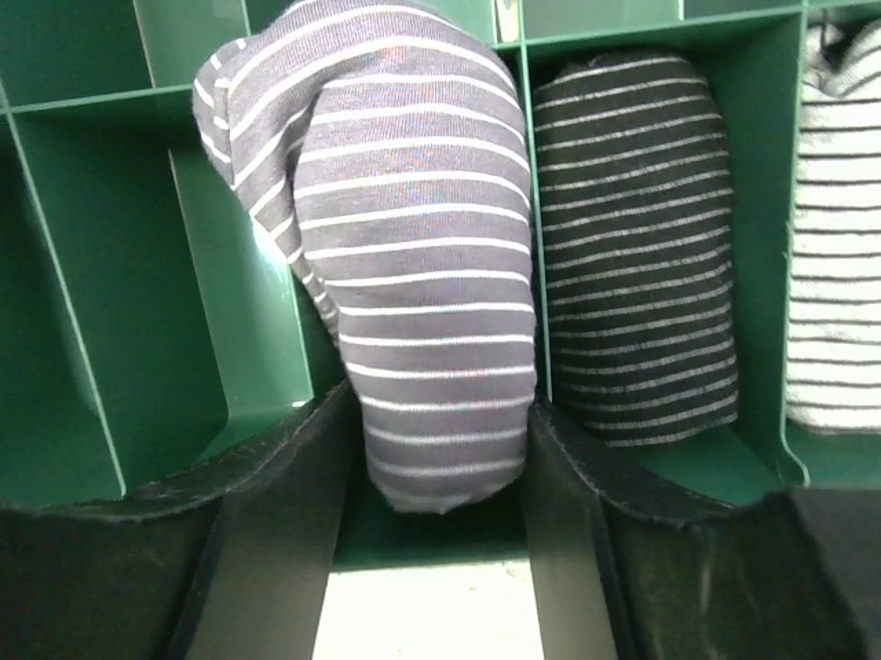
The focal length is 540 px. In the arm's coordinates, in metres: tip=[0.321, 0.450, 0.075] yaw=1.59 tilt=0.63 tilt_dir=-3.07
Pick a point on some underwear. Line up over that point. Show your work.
Underwear: pixel (399, 206)
Spot straight below the gripper: (431, 394)
Error right in the picture ≈ -0.003 m
Error up in the picture ≈ 0.052 m
Picture right, in the arm's axes = (cos(yaw), sin(yaw)) = (cos(1.59), sin(1.59)) = (-0.019, 1.000)
Picture up, in the arm's axes = (-sin(yaw), cos(yaw)) = (-1.000, -0.019)
Move = error right × picture right + error up × picture up = -0.003 × (-0.019, 1.000) + 0.052 × (-1.000, -0.019) = (-0.052, -0.004) m
Goal = tip + move = (0.321, 0.450) + (-0.052, -0.004) = (0.269, 0.446) m
Length of the move = √((-0.052)² + (-0.004)²) = 0.052 m
Lined up already (within 0.02 m)? 0.052 ≥ 0.02, so no
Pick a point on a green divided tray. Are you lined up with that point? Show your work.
Green divided tray: pixel (97, 275)
Spot straight below the gripper: (431, 394)
Error right in the picture ≈ -0.093 m
Error up in the picture ≈ 0.033 m
Picture right, in the arm's axes = (cos(yaw), sin(yaw)) = (cos(1.59), sin(1.59)) = (-0.019, 1.000)
Picture up, in the arm's axes = (-sin(yaw), cos(yaw)) = (-1.000, -0.019)
Move = error right × picture right + error up × picture up = -0.093 × (-0.019, 1.000) + 0.033 × (-1.000, -0.019) = (-0.031, -0.094) m
Goal = tip + move = (0.321, 0.450) + (-0.031, -0.094) = (0.290, 0.356) m
Length of the move = √((-0.031)² + (-0.094)²) = 0.099 m
Lined up (within 0.02 m)? 0.099 ≥ 0.02, so no
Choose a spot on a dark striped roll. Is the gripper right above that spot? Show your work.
Dark striped roll: pixel (627, 234)
Spot straight below the gripper: (431, 394)
Error right in the picture ≈ 0.049 m
Error up in the picture ≈ 0.044 m
Picture right, in the arm's axes = (cos(yaw), sin(yaw)) = (cos(1.59), sin(1.59)) = (-0.019, 1.000)
Picture up, in the arm's axes = (-sin(yaw), cos(yaw)) = (-1.000, -0.019)
Move = error right × picture right + error up × picture up = 0.049 × (-0.019, 1.000) + 0.044 × (-1.000, -0.019) = (-0.045, 0.048) m
Goal = tip + move = (0.321, 0.450) + (-0.045, 0.048) = (0.276, 0.498) m
Length of the move = √((-0.045)² + 0.048²) = 0.066 m
Lined up (within 0.02 m)? 0.066 ≥ 0.02, so no
